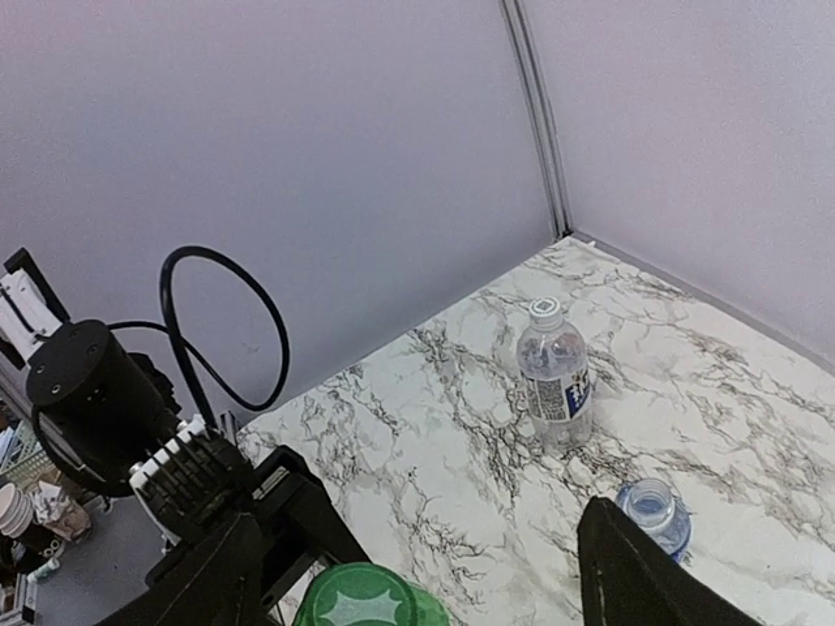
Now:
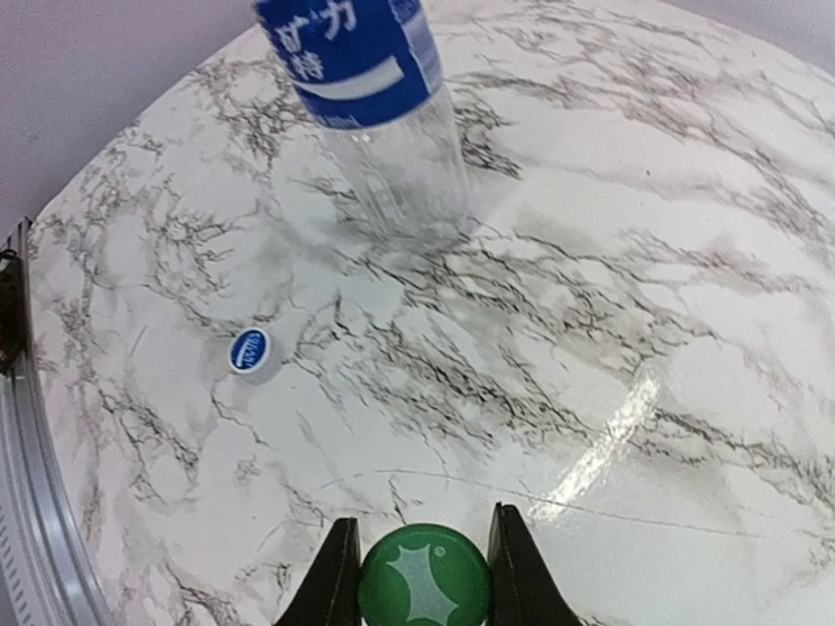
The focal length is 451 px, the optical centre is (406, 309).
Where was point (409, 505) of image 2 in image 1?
out of view
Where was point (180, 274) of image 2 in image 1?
[438, 579]
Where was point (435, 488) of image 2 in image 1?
out of view
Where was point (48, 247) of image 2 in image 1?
hidden
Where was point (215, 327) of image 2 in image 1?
out of view
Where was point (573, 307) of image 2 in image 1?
out of view
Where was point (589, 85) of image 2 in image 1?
[748, 478]
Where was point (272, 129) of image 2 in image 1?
[510, 461]
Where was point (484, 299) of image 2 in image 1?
out of view
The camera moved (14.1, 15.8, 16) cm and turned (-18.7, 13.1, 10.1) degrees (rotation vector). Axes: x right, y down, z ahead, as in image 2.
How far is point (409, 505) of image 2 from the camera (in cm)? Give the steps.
Same point in image 1: out of view, so can't triangulate
Depth by eye ~ 19.2 cm
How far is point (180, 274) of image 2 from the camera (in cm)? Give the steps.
Same point in image 1: (438, 579)
Lens distortion: too large to triangulate
Depth by eye ~ 31.6 cm
